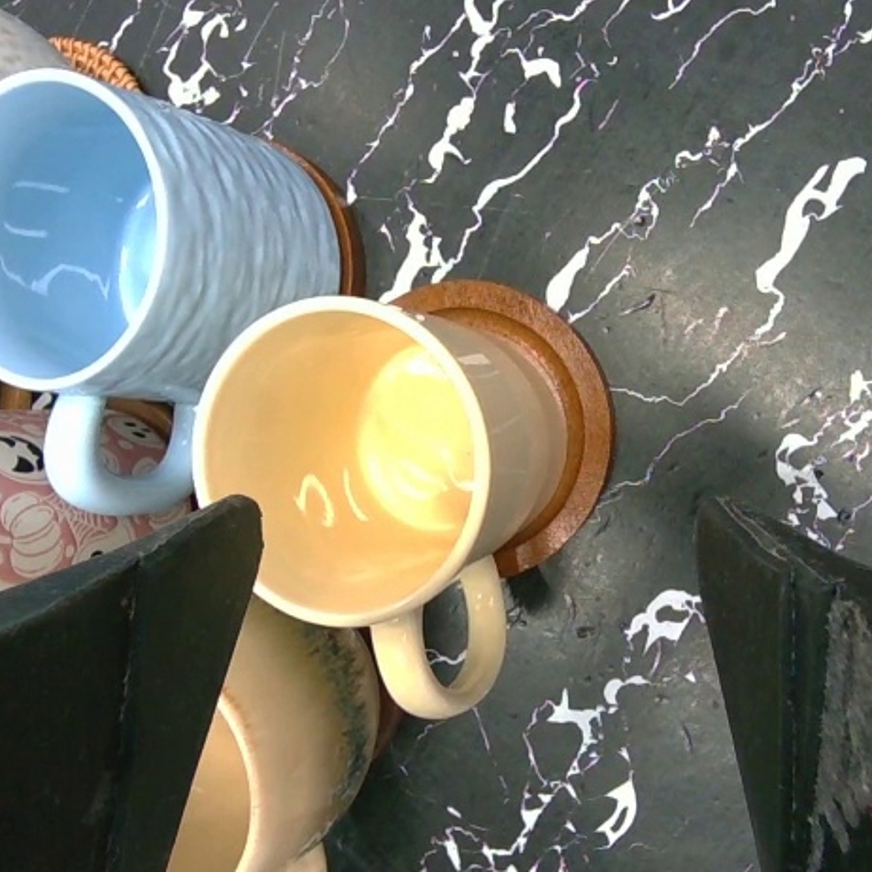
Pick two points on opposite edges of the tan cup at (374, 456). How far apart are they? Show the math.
Physical span ≈ 7.9 cm
Endpoints: (322, 623), (419, 316)
Span in the image = √((419 - 322)² + (623 - 316)²) = 322 px
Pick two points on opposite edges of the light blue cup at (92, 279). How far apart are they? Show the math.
Physical span ≈ 9.7 cm
Endpoints: (15, 386), (207, 122)
Span in the image = √((207 - 15)² + (386 - 122)²) = 326 px
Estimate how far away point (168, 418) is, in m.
0.308
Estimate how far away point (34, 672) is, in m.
0.076
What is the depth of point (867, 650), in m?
0.081
